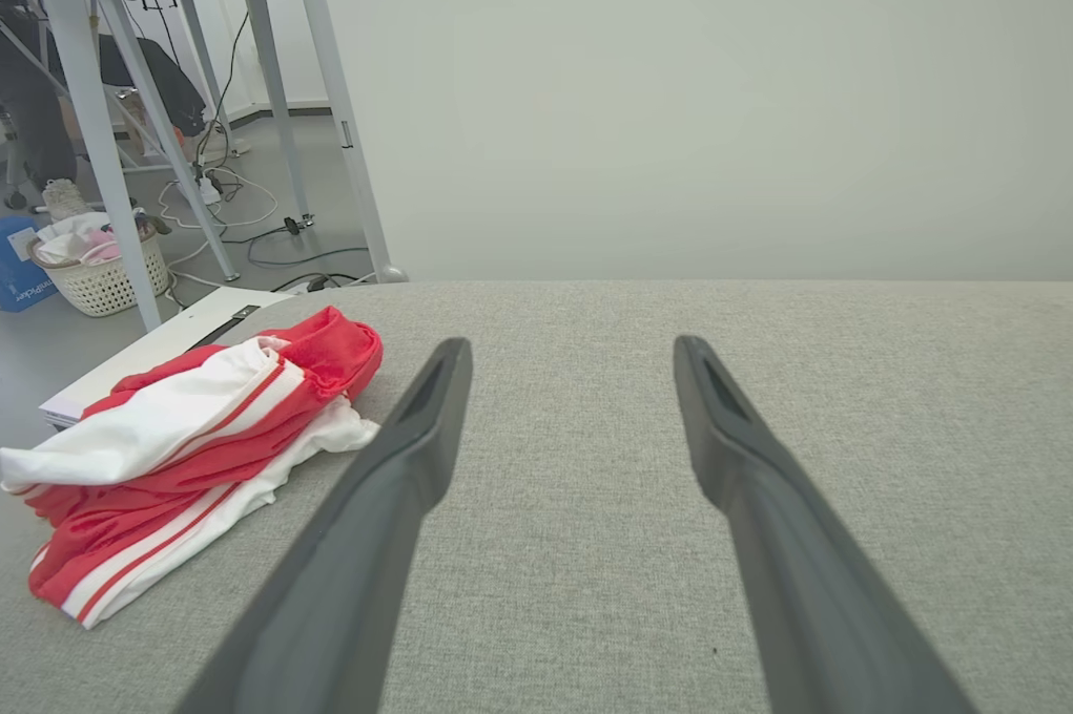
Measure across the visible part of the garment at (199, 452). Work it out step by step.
Real size ~ 18.1 cm
Opposite edges: (51, 535), (382, 350)
Size in the image = sqrt((382 - 51)**2 + (535 - 350)**2) = 379 px
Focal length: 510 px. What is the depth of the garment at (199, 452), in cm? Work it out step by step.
Depth = focal length * real size / size in the image = 510 * 18.1 / 379 = 24.4 cm
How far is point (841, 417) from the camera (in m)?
0.299
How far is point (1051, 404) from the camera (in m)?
0.298
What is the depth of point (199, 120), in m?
2.098
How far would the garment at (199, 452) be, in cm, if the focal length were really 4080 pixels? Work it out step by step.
Depth = focal length * real size / size in the image = 4080 * 18.1 / 379 = 194.8 cm
